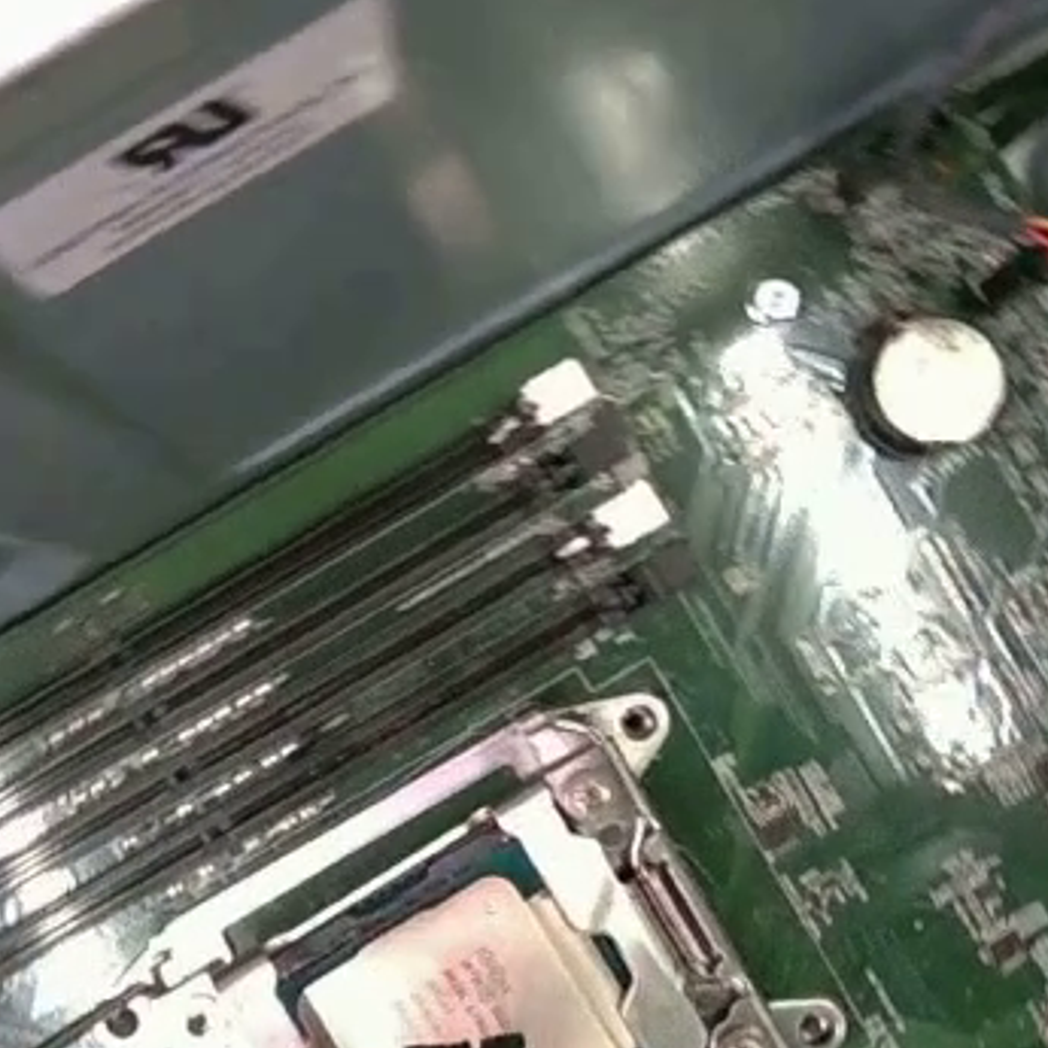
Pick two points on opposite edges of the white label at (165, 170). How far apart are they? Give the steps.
Actual size ≈ 3.0 cm
Opposite edges: (0, 268), (390, 38)
Size in pixels = √((390 − 0)² + (268 − 38)²) = 453 px
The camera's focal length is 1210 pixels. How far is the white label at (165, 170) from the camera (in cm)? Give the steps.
Depth = focal length × actual size ÷ size in pixels = 1210 × 3.0 ÷ 453 = 8.0 cm
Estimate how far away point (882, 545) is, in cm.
19.0
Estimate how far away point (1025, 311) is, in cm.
19.0
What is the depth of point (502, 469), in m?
0.19
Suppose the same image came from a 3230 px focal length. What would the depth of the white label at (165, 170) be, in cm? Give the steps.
Depth = focal length × actual size ÷ size in pixels = 3230 × 3.0 ÷ 453 = 21.4 cm
